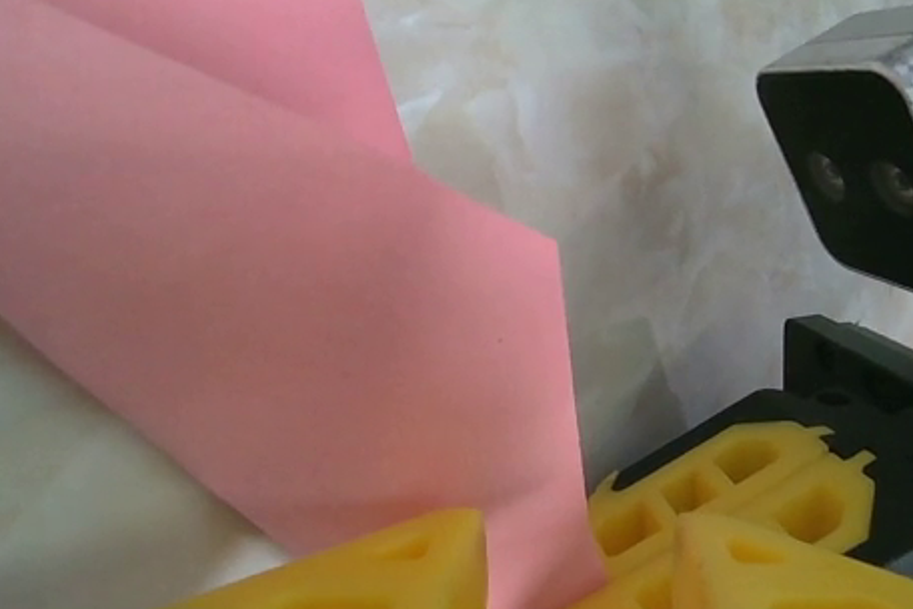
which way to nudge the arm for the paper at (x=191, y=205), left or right Left
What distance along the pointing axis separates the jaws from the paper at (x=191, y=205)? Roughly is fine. Roughly 1cm
